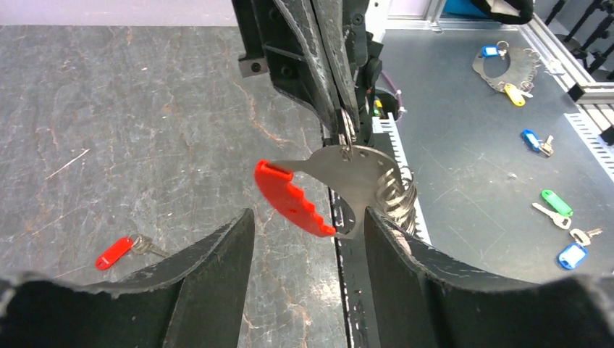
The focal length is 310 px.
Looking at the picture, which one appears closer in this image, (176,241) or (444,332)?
(444,332)

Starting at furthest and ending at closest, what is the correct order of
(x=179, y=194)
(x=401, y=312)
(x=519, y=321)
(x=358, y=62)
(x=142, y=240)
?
(x=179, y=194) → (x=142, y=240) → (x=358, y=62) → (x=401, y=312) → (x=519, y=321)

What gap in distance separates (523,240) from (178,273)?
0.49 m

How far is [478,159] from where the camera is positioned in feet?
1.69

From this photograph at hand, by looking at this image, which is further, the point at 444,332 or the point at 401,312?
the point at 401,312

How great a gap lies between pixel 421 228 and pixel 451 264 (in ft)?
1.24

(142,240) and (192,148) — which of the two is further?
(192,148)

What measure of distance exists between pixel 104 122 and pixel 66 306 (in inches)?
22.77

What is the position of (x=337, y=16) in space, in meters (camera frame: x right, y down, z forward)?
(0.011, -0.067, 0.131)

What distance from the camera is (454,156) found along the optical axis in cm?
51.6

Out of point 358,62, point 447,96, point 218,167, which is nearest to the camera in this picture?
point 358,62

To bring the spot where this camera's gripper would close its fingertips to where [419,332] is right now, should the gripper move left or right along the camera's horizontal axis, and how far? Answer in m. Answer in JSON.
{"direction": "right", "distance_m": 0.027}

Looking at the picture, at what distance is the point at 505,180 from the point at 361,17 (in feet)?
1.41

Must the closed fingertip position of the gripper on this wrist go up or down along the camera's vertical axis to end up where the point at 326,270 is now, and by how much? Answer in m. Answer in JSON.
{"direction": "down", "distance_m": 0.104}

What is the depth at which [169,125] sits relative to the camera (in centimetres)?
52.1

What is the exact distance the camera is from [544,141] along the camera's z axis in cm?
54.6

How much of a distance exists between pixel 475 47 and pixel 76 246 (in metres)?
0.82

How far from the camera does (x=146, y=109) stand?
1.764ft

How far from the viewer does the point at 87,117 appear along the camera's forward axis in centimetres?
52.0

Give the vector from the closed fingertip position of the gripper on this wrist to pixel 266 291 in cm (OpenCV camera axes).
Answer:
(-5.4, 12.3, 23.2)

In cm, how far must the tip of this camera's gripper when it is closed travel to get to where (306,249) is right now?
27.7

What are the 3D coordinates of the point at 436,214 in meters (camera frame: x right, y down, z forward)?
(0.180, 0.058, 0.452)

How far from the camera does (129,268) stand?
1.265ft

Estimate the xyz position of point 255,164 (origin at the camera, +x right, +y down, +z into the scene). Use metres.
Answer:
(-0.088, -0.015, 0.484)

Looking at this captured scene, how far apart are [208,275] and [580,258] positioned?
52.1cm

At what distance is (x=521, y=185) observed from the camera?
49.0 cm

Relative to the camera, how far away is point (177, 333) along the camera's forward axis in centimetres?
6.4
